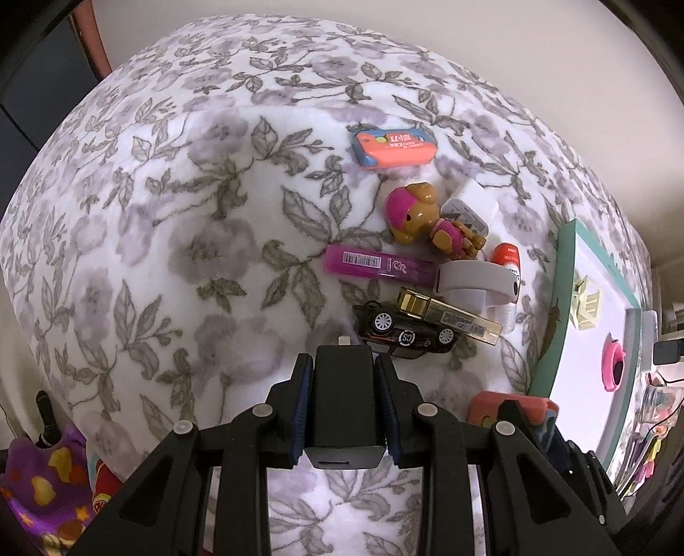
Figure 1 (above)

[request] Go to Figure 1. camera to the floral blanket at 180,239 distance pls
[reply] about 17.6 cm
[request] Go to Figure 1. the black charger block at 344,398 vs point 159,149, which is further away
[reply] point 159,149
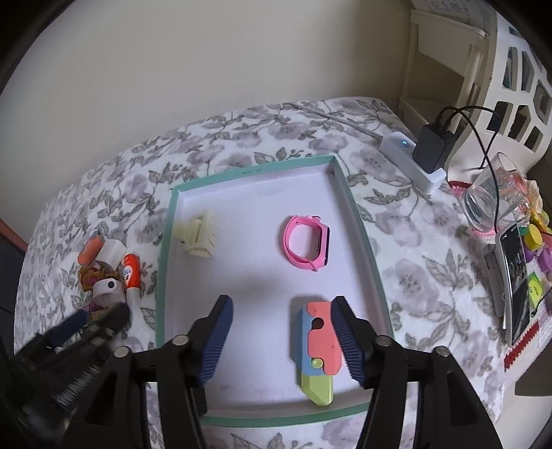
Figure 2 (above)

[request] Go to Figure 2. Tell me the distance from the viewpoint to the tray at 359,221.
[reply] about 21.9 cm
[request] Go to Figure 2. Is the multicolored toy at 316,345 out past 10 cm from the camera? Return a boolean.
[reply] true
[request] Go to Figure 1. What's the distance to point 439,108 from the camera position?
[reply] about 23.5 cm
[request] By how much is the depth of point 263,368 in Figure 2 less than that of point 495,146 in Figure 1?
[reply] 5.3 cm
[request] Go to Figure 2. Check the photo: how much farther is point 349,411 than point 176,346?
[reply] about 6.6 cm
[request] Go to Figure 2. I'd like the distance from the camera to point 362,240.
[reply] about 21.8 cm
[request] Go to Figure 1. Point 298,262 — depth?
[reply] about 18.2 cm
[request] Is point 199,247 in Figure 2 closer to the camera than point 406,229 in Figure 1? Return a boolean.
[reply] false
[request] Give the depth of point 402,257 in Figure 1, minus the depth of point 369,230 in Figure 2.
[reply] -5.8 cm
